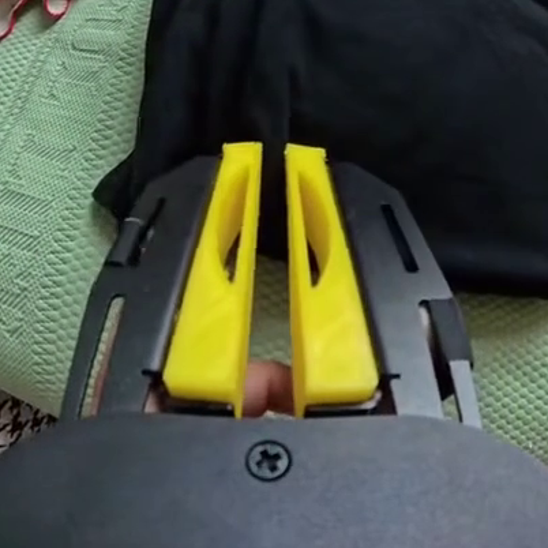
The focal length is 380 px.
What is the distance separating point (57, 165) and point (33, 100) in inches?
2.65

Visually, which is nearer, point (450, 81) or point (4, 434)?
point (450, 81)

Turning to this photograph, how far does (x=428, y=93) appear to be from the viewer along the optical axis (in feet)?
0.644

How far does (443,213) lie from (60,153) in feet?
0.844

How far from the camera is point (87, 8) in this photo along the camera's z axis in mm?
251

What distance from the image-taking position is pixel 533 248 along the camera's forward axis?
209mm

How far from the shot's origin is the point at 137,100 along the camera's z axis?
24.4 centimetres

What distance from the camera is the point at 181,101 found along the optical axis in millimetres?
189

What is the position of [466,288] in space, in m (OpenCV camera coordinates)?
(0.118, 0.014, 0.223)

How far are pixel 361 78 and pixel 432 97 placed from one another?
45 millimetres

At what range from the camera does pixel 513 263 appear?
0.682 ft

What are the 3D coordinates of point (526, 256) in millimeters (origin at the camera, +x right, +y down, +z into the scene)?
(155, -2, 209)

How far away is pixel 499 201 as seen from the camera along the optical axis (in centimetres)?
20.4

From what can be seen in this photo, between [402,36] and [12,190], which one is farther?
[12,190]

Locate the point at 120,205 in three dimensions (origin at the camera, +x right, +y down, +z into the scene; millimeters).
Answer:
(-94, -39, 221)

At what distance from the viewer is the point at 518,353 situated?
23.2 cm

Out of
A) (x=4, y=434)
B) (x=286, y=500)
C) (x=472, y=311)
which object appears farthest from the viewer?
(x=4, y=434)

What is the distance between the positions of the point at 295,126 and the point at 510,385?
22.0 centimetres

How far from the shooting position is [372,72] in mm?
196

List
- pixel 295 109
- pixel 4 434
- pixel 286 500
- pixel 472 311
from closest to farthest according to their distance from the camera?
pixel 286 500
pixel 295 109
pixel 472 311
pixel 4 434

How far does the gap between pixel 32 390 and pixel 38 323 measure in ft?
0.192

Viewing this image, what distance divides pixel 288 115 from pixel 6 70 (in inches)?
10.01

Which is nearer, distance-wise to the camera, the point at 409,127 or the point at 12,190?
the point at 409,127
